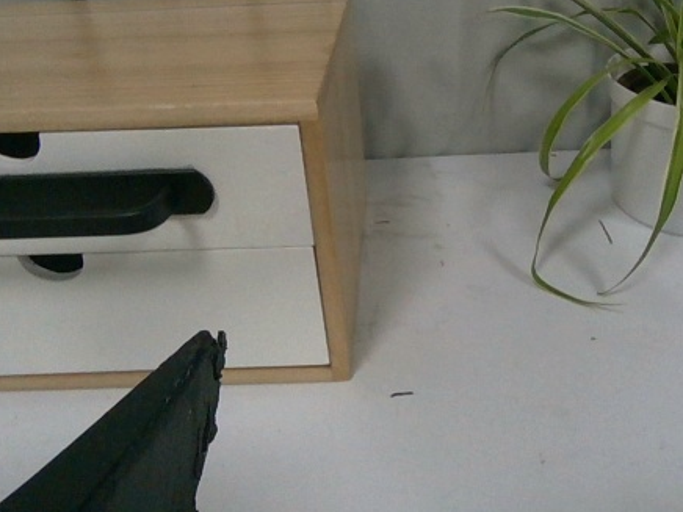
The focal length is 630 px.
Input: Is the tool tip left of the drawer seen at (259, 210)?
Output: no
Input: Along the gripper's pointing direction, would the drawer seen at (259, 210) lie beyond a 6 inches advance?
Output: yes
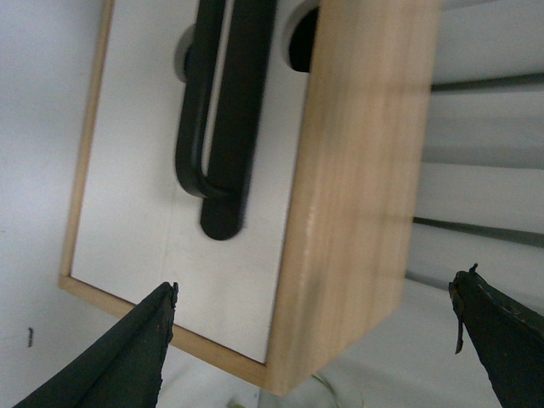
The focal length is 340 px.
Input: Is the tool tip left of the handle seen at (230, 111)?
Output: no
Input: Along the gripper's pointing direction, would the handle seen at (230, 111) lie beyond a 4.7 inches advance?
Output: no
